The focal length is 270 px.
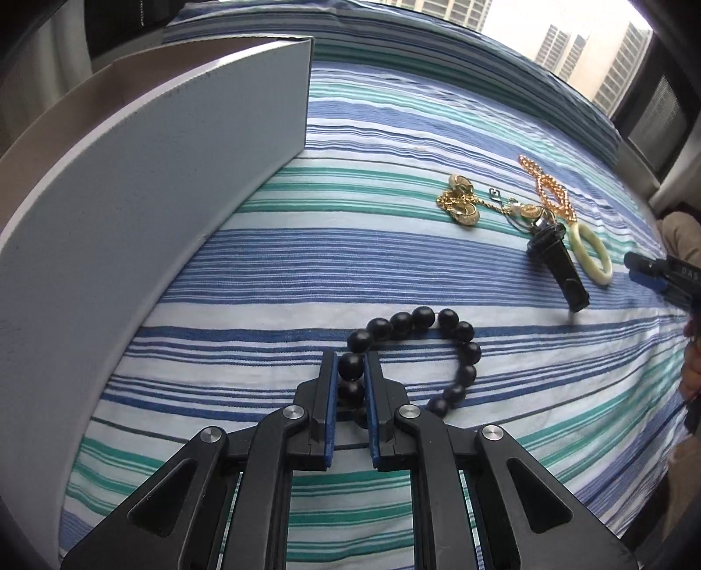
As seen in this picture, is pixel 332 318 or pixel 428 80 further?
pixel 428 80

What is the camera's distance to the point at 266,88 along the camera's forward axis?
12.1 cm

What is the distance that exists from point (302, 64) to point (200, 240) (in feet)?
0.443

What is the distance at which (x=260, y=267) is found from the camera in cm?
15.0

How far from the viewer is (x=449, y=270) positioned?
0.552ft

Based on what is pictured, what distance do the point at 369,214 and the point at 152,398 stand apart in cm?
17.6

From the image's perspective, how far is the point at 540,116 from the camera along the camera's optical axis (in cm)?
41.1

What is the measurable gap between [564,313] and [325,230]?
0.200m

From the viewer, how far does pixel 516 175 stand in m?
0.249

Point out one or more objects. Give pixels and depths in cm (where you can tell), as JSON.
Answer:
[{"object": "black bead bracelet", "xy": [444, 323]}, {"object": "grey open box", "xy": [132, 197], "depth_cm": 8.3}]

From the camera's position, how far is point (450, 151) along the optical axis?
0.241m

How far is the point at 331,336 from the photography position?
0.137 m

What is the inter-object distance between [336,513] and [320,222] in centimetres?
16.7

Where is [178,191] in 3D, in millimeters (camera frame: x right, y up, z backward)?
(-85, 49, -109)

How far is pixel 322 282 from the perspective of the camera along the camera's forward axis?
15.0 cm

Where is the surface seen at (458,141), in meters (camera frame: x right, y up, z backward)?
(0.126, 0.170, -0.256)

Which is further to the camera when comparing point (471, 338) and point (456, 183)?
point (456, 183)

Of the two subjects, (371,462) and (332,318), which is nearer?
(371,462)
